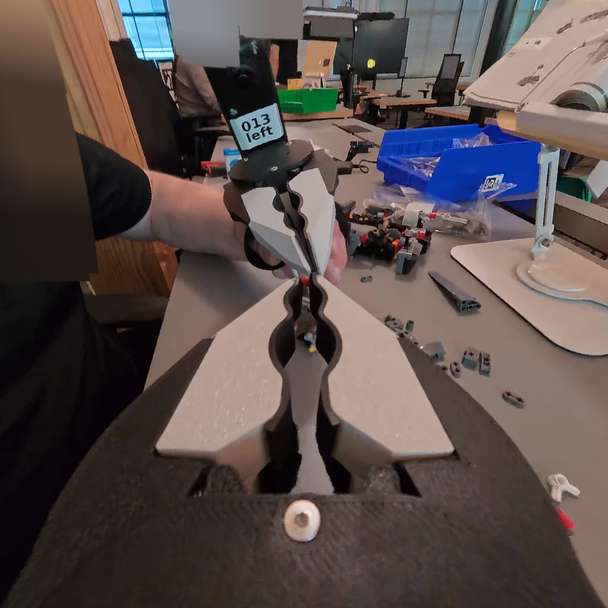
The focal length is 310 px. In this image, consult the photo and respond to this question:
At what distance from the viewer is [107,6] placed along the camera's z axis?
171.34 inches

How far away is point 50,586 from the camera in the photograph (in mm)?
45

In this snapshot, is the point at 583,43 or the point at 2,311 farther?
the point at 583,43

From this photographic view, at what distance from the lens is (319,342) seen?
0.110 m

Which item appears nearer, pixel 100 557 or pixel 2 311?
pixel 100 557

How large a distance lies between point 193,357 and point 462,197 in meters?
0.661

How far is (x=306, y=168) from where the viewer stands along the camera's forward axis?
23.9cm

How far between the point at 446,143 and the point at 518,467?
849 mm

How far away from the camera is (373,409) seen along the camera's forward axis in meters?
0.072

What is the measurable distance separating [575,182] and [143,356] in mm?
2997

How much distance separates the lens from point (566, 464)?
0.677 ft

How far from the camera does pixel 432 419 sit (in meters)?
0.070

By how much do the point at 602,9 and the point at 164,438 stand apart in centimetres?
57.9

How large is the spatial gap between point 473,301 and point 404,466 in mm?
320

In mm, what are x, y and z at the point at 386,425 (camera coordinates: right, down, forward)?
(19, 27, 68)

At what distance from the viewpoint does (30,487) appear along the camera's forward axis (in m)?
0.222

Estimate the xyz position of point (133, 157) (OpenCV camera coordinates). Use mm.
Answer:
(-366, -315, 671)

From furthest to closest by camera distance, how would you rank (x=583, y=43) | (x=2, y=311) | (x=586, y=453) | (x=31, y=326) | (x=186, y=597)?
(x=583, y=43) > (x=31, y=326) > (x=2, y=311) > (x=586, y=453) > (x=186, y=597)

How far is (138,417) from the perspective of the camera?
70 millimetres

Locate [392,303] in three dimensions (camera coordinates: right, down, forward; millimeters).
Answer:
(104, 0, 357)

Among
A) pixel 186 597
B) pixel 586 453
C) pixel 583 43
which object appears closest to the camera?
pixel 186 597

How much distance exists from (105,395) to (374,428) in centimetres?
32.0

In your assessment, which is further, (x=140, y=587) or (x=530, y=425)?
(x=530, y=425)
